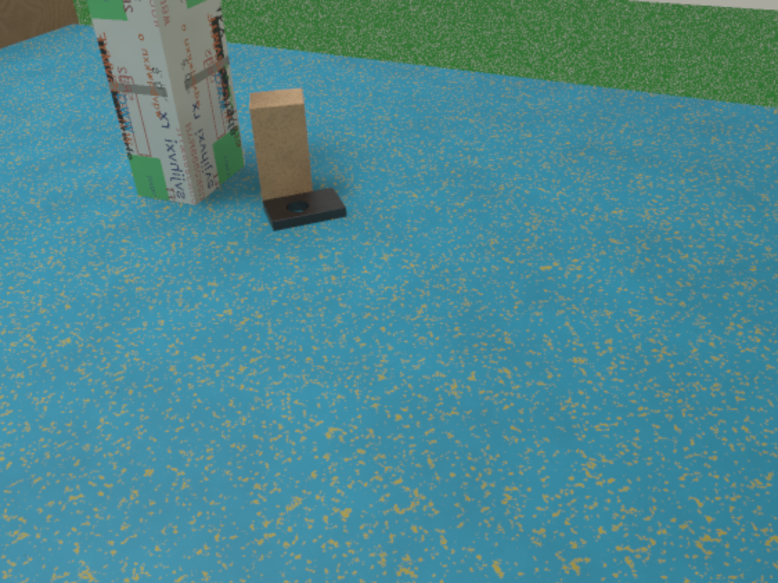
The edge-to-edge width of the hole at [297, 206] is 1.9 centimetres.
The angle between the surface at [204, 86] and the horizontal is 90°.
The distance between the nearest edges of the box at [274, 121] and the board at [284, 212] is 0.5 centimetres.
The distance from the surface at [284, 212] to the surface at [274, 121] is 7.3 centimetres.
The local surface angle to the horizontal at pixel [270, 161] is 90°.
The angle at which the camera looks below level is 35°.
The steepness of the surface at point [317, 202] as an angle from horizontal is 0°.
